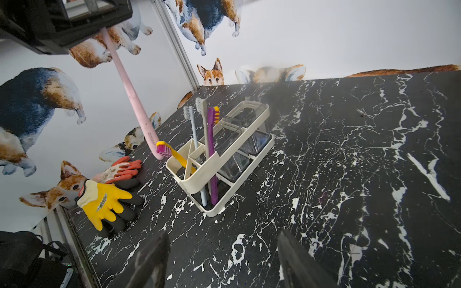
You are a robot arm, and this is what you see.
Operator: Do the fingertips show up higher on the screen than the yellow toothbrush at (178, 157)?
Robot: no
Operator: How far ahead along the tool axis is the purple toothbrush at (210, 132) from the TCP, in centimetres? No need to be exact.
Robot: 17
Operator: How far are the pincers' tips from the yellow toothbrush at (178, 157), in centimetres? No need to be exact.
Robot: 19
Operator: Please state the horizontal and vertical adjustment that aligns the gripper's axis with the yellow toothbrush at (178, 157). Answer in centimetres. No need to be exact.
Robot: left by 8, down by 5
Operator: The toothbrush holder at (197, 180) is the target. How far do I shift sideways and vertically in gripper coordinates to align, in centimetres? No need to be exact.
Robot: left by 4, down by 7
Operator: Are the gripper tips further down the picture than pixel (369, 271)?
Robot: no
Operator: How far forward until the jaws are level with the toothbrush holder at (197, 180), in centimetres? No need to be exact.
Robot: 15
